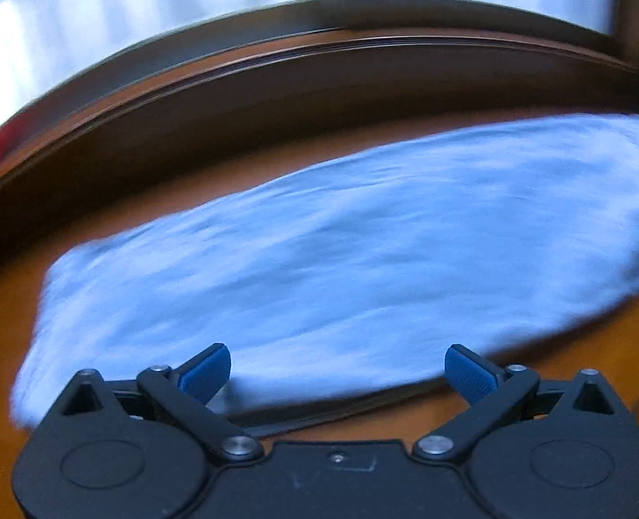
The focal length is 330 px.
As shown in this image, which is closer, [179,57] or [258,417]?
[258,417]

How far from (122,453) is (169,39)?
442 mm

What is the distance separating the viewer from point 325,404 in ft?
0.504

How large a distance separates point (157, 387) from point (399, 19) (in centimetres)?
48.1

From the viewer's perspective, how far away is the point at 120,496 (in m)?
0.038

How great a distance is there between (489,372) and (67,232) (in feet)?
1.314

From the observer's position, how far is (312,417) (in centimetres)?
15.4

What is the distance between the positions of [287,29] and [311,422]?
43.0cm

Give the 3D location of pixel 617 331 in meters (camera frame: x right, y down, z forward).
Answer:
(0.204, 0.050, 0.155)

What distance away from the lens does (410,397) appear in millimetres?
155

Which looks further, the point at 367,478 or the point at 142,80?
the point at 142,80

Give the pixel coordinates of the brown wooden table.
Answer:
[250, 173]

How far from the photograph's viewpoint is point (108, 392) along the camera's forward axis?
0.073 m

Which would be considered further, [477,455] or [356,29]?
[356,29]

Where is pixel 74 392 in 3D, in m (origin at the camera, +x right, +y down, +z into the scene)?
(-0.072, 0.038, 0.071)

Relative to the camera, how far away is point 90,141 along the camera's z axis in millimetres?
272

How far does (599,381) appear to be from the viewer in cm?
6.7

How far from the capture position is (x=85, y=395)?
2.98 inches
